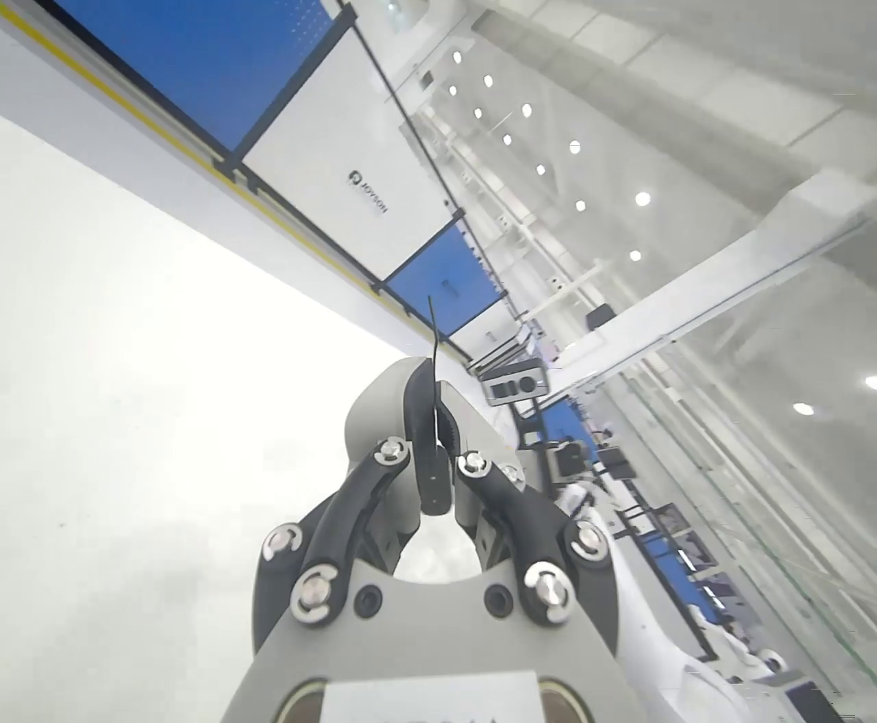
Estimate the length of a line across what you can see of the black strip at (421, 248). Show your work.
Real size ≈ 96.5 cm
Opposite edges: (378, 290), (463, 210)
Size in pixels = sqrt((463 - 378)^2 + (290 - 210)^2) = 117 px
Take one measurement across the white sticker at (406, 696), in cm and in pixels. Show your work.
Real size ≈ 3.4 cm
Opposite edges: (324, 696), (539, 696)
Size in pixels = 539 - 324 = 215 px
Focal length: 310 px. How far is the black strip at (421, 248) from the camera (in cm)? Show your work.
Depth = focal length * real size / size in pixels = 310 * 96.5 / 117 = 255.7 cm
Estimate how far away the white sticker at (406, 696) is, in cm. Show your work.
Depth = focal length * real size / size in pixels = 310 * 3.4 / 215 = 4.9 cm
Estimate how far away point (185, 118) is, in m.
1.640
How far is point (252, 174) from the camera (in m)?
1.864
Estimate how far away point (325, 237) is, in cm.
225.1
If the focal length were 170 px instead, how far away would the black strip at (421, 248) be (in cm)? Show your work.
Depth = focal length * real size / size in pixels = 170 * 96.5 / 117 = 140.2 cm
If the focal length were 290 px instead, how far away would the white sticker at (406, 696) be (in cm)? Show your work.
Depth = focal length * real size / size in pixels = 290 * 3.4 / 215 = 4.6 cm
